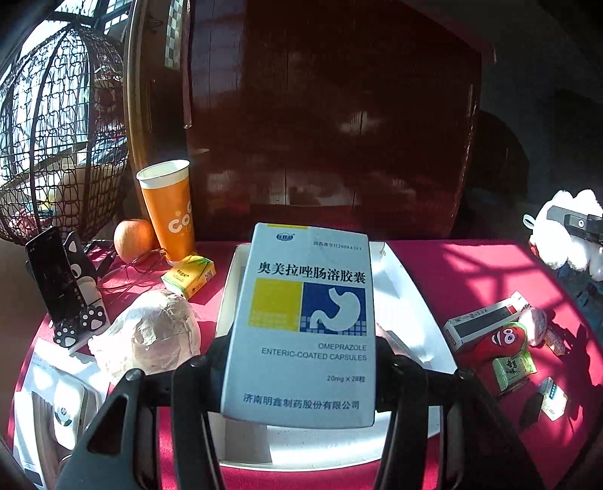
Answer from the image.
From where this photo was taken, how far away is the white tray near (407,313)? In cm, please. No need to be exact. approx. 31 cm
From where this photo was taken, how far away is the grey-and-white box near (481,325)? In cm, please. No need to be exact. approx. 25 cm
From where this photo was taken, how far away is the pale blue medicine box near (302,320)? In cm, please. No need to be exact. approx. 8 cm
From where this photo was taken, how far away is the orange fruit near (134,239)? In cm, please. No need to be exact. approx. 34 cm
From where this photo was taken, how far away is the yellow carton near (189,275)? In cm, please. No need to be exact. approx. 32 cm
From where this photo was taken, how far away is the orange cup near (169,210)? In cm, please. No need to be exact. approx. 31 cm
